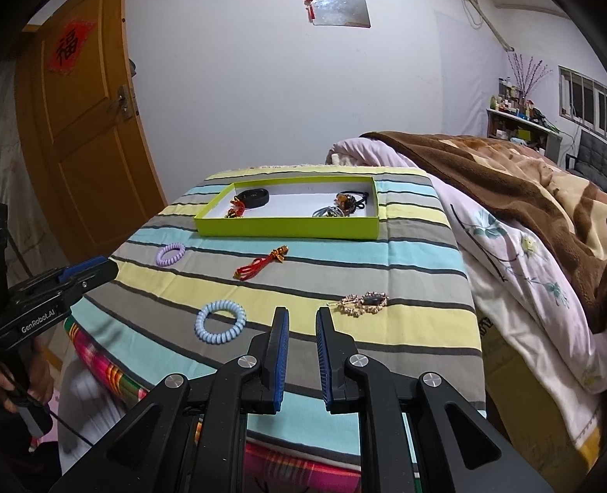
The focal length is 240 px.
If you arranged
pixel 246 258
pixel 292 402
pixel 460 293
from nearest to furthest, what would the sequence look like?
pixel 292 402, pixel 460 293, pixel 246 258

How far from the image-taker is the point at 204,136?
4.101 ft

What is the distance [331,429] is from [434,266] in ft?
0.68

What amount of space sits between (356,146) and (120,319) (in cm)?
79.4

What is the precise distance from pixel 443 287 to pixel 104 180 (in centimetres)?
144.1

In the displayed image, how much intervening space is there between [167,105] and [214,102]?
29.8 centimetres

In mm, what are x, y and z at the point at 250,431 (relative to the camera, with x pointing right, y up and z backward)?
(-37, -131, -130)

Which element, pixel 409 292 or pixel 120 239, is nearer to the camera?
pixel 409 292

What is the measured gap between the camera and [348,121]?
138.0cm

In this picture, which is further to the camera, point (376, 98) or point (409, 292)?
point (376, 98)

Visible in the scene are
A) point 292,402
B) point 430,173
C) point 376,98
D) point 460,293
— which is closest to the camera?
point 292,402

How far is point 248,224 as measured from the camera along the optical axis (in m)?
0.33

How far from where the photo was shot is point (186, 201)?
51.5cm

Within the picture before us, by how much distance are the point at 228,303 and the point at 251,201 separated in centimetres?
22.5

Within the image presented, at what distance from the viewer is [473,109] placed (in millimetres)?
1456

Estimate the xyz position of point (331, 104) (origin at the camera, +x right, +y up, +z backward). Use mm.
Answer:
(178, 889, -1299)

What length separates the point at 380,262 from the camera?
27.0 centimetres

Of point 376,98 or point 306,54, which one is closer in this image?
point 306,54

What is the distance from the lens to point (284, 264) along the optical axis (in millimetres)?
288

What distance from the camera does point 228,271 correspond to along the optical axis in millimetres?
291

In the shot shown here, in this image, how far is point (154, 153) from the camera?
1.22m

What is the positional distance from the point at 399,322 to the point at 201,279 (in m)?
0.23

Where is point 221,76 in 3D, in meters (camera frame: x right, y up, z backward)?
(-0.465, 0.988, -1.065)
